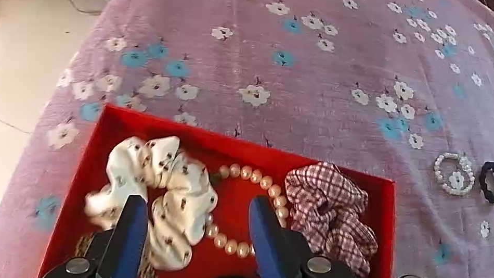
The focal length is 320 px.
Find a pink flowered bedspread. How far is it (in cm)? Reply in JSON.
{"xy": [260, 23], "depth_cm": 33.4}
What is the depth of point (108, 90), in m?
0.263
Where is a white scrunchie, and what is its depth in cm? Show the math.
Position in the image: (137, 164)
Opposite edges: (108, 160), (204, 230)
Span in pixels = √((204 - 108)² + (230 - 160)²) = 119 px
Actual span ≈ 7.6 cm
Distance = focal length · actual span / span in pixels = 320 · 7.6 / 119 = 20.4 cm
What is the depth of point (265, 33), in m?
0.328
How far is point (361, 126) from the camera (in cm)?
28.4
